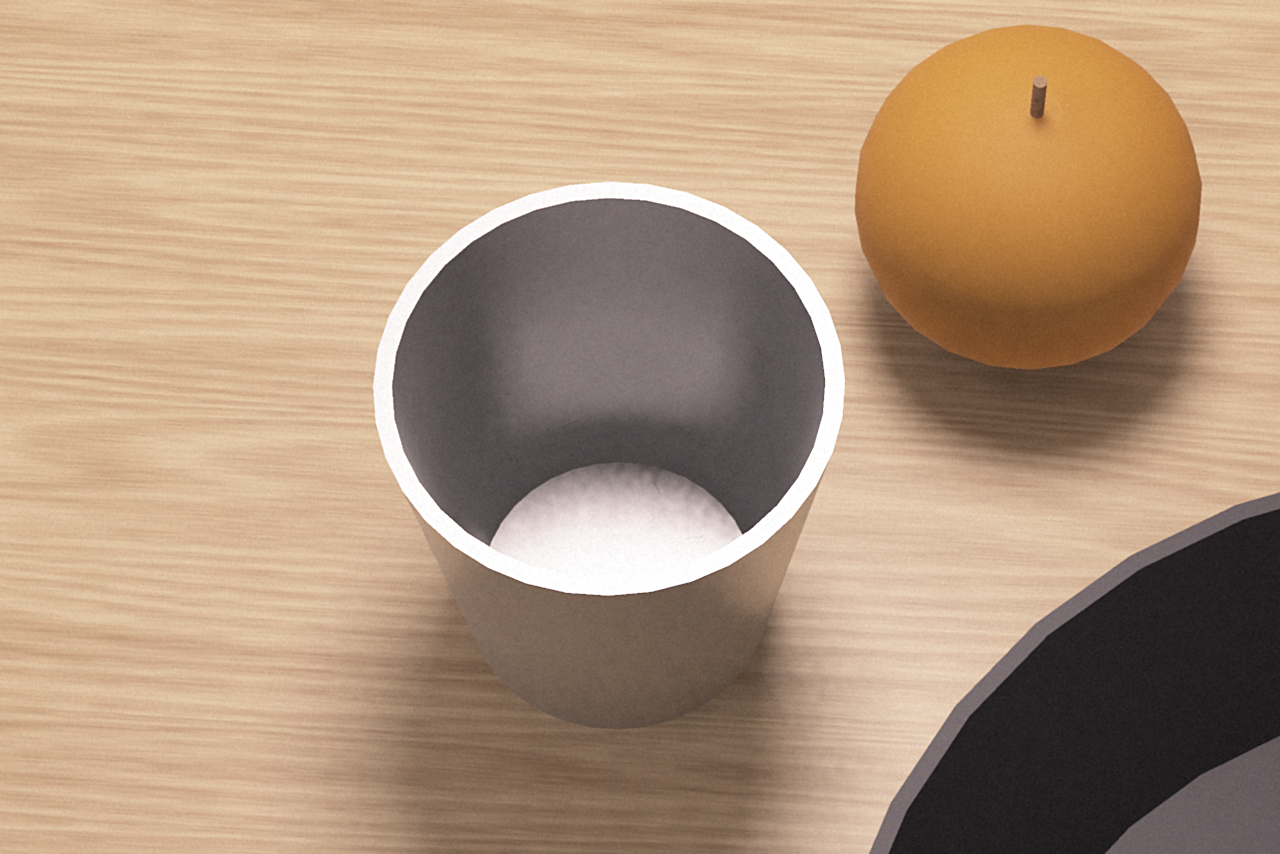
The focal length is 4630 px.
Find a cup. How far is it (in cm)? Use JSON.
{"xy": [611, 440], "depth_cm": 84.3}
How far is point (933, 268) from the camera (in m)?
0.824
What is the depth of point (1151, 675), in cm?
80.2
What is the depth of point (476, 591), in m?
0.777
